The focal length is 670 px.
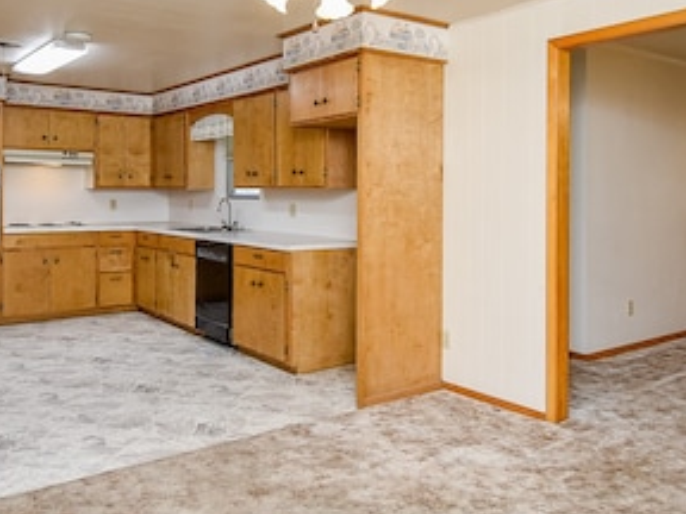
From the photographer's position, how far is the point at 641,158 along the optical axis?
18.3 feet

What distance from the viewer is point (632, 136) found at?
548 cm

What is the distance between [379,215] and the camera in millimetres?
4132

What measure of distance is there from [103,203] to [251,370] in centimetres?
362

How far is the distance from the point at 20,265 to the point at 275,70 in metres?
3.24

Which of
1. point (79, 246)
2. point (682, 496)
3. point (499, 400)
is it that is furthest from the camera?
point (79, 246)

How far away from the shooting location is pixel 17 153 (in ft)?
21.6

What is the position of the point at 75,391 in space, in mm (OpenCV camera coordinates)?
(-1731, 853, 4449)

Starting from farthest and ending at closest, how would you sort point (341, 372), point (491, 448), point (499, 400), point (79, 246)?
point (79, 246) → point (341, 372) → point (499, 400) → point (491, 448)

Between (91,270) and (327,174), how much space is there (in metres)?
3.16

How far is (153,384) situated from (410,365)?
1.73 m

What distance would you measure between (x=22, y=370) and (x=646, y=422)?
164 inches

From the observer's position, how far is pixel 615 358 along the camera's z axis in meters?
5.34

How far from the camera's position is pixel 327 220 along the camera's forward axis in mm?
5667

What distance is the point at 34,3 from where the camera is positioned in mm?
3874

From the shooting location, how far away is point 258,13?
157 inches

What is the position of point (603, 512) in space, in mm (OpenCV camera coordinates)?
(1058, 1025, 2814)

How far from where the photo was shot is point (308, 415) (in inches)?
157

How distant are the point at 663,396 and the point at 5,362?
4.64m

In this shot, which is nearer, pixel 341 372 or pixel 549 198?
pixel 549 198

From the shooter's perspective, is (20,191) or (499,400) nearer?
(499,400)

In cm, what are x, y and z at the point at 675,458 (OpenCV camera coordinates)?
(163, 97, 338)

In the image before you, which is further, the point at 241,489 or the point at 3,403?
the point at 3,403
